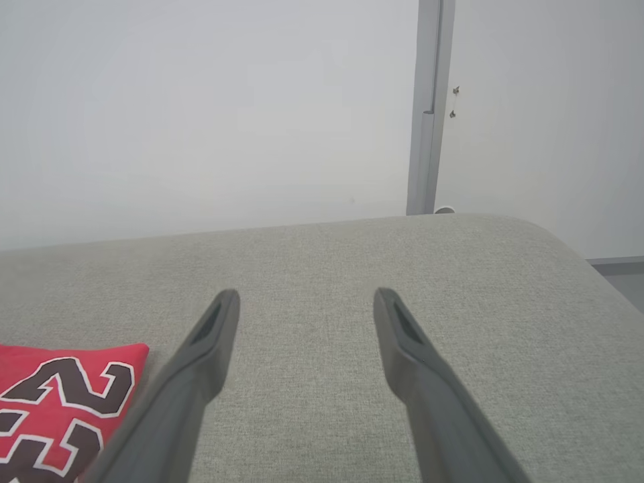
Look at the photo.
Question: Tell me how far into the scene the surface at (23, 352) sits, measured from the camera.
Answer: roughly 10.3 inches

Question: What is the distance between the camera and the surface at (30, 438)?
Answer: roughly 6.9 inches

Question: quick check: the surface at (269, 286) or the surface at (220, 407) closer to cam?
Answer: the surface at (220, 407)

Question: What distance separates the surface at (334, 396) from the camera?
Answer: roughly 9.4 inches

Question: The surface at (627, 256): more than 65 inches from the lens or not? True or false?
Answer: false

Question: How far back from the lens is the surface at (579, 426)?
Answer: roughly 8.5 inches

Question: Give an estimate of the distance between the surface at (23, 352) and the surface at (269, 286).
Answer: roughly 8.7 inches

